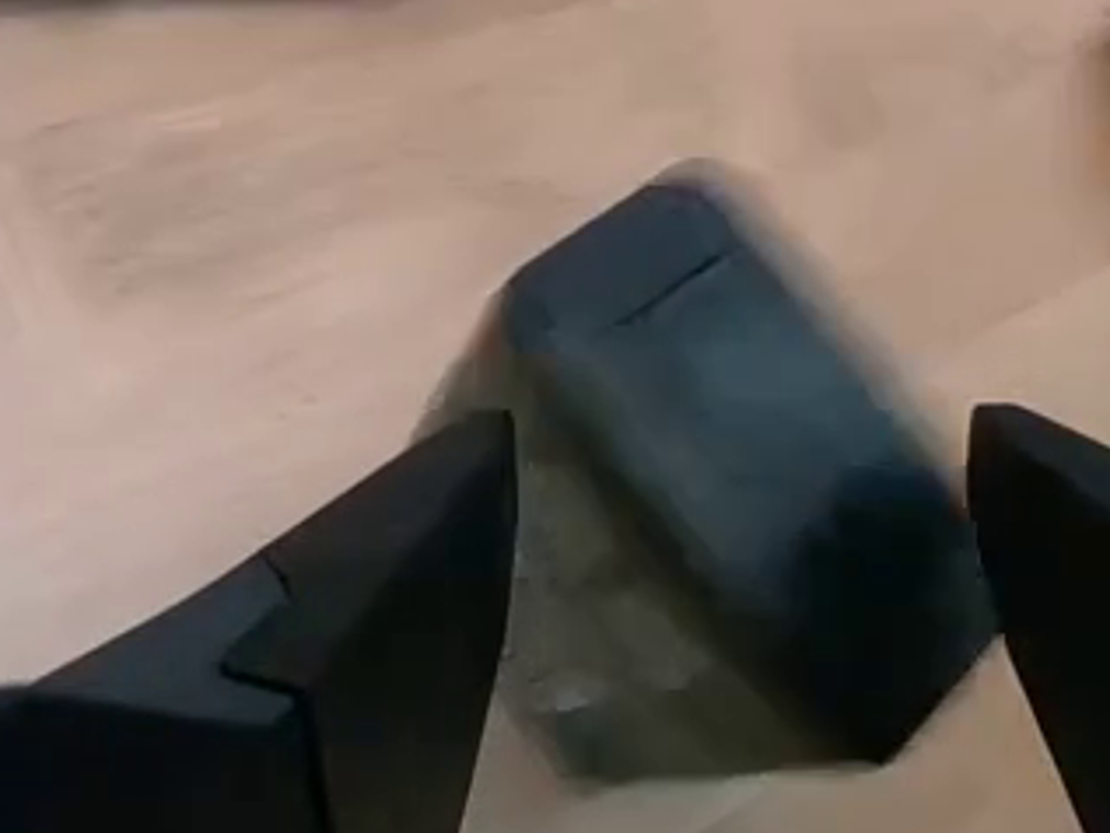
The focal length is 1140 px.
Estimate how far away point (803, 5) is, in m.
0.25
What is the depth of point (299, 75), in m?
0.20
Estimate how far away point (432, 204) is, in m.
0.20
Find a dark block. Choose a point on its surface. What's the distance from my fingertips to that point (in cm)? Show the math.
Where the fingertips would meet: at (727, 464), depth ≈ 11.0 cm
Dark block: at (747, 586), depth ≈ 10.4 cm
Forward = object depth - fingertip depth = 10.4 - 11.0 = -0.6 cm
Right of the fingertips ≈ 0.1 cm
Down from the fingertips ≈ 1.0 cm
Straight-line distance = √(forward² + right² + down²) = √((-0.6)² + 0.1² + 1.0²) = 1.2 cm
